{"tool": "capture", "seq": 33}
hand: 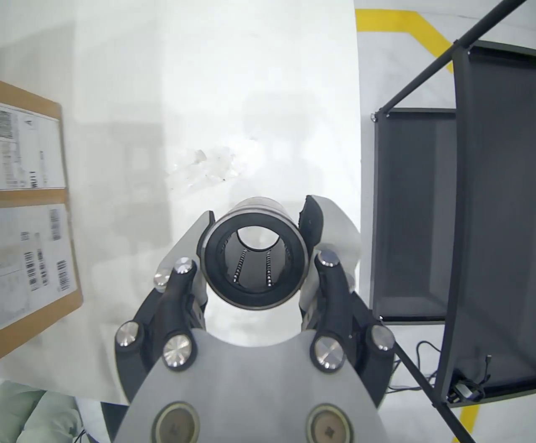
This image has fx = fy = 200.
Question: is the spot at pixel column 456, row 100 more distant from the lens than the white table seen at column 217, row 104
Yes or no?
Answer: yes

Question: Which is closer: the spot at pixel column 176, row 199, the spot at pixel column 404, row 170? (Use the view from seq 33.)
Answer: the spot at pixel column 176, row 199

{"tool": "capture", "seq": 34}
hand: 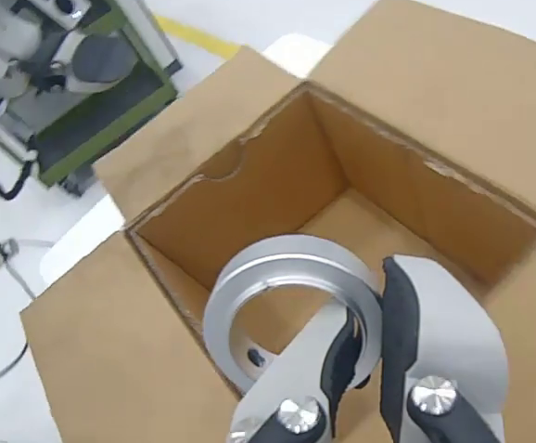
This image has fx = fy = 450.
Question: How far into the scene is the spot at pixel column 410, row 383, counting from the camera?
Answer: 3.4 inches

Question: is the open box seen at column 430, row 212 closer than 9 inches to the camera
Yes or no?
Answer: no

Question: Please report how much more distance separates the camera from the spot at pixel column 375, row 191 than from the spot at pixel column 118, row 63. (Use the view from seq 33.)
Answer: 22.3 inches

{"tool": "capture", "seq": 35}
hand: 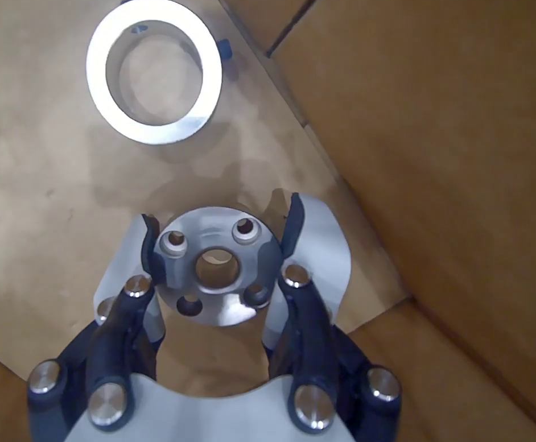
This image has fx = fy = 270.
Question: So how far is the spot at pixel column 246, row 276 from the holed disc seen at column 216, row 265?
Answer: 0.7 inches

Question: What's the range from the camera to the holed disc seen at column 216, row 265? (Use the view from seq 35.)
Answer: 4.7 inches

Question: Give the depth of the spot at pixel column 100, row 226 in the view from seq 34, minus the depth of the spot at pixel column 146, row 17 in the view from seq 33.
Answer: 23.1 inches

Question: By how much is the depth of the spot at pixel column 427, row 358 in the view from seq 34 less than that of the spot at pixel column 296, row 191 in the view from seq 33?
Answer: 4.3 inches

